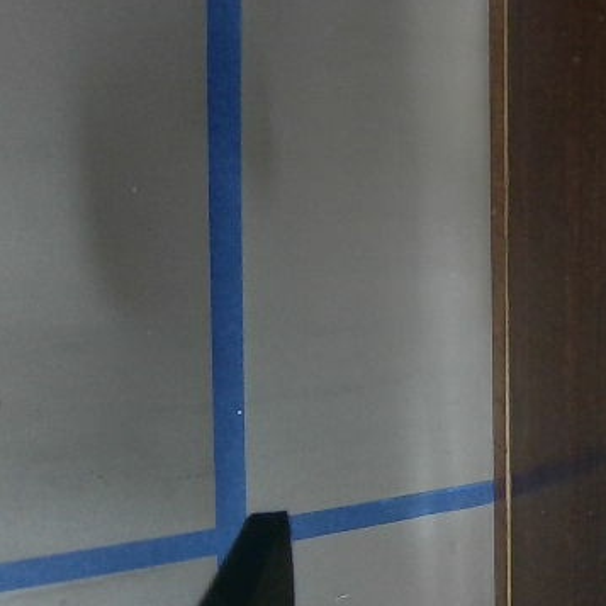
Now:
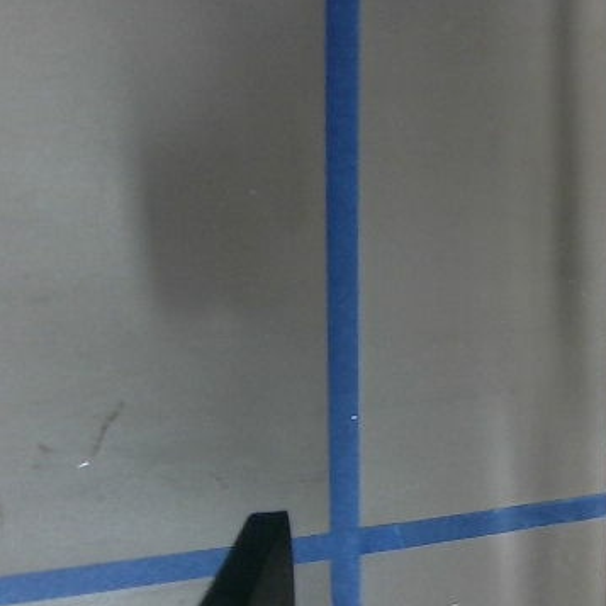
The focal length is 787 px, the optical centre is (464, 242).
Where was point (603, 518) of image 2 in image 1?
[489, 505]
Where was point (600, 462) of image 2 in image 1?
[484, 451]
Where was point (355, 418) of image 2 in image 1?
[240, 413]
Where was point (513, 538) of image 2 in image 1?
[401, 528]
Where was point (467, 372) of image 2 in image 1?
[353, 366]
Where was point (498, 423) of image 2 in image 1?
[384, 415]
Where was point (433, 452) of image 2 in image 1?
[320, 445]
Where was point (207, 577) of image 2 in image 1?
[90, 577]
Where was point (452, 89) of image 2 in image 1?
[333, 92]
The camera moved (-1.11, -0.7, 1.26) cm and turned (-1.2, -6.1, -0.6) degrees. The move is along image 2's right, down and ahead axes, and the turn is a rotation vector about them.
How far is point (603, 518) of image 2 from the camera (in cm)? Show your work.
Same point in image 1: (489, 505)
Lens distortion: small
Corrected for the turn = (489, 505) rotated by (1.2, 6.1, 0.6) degrees = (570, 490)
Disparity in x = 570 − 603 = -33 px
Pixels from centre = 570 − 464 = 106 px
Depth = (focal length × move right − pixels from centre × move ahead) / disparity = (787 × (-1.11) − 106 × 1.26) / (-33) = (-873.57 − 133.56) / (-33) = -1007.13 / (-33) = 30.5 cm
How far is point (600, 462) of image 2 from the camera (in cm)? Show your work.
Same point in image 1: (484, 451)
Lens distortion: small
Corrected for the turn = (484, 451) rotated by (1.2, 6.1, 0.6) degrees = (566, 436)
Disparity in x = 566 − 600 = -34 px
Pixels from centre = 566 − 464 = 102 px
Depth = (focal length × move right − pixels from centre × move ahead) / disparity = (787 × (-1.11) − 102 × 1.26) / (-34) = (-873.57 − 128.52) / (-34) = -1002.09 / (-34) = 29.5 cm
